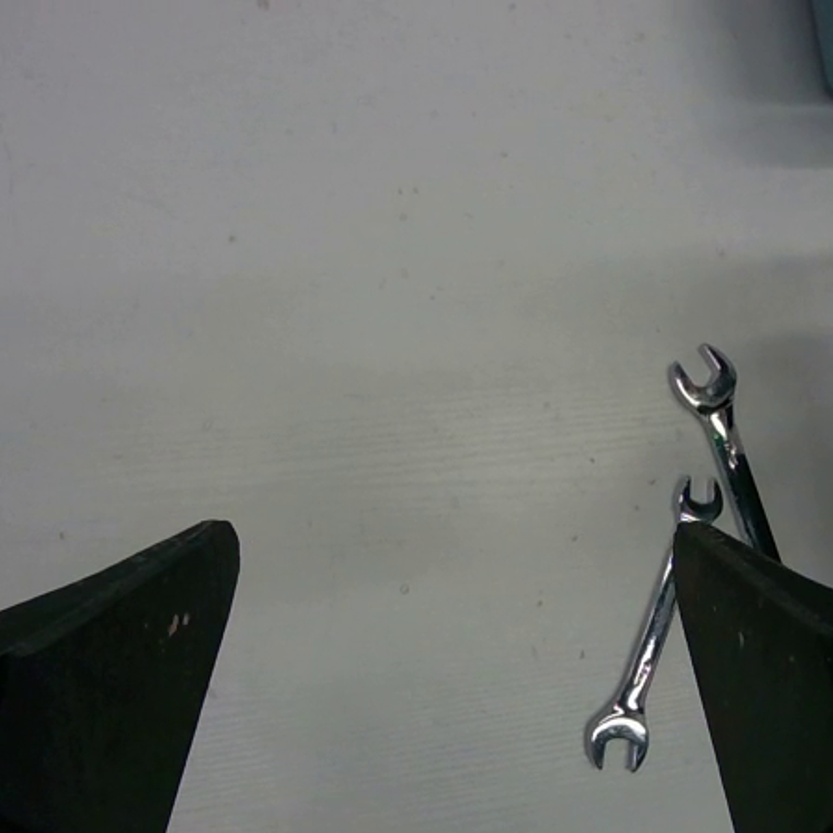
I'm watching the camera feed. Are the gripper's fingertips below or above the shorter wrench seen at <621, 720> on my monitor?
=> In the photo, the gripper's fingertips are above the shorter wrench seen at <621, 720>.
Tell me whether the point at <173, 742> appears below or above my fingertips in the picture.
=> The point at <173, 742> appears below the fingertips in the picture.
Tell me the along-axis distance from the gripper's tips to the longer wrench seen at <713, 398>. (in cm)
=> Still 17.9 cm.
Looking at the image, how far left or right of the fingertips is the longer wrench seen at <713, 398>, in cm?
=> Approximately 12.6 cm right.
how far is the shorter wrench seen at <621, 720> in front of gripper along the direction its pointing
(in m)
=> 0.038 m ahead.
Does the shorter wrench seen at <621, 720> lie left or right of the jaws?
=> I'm going with right.
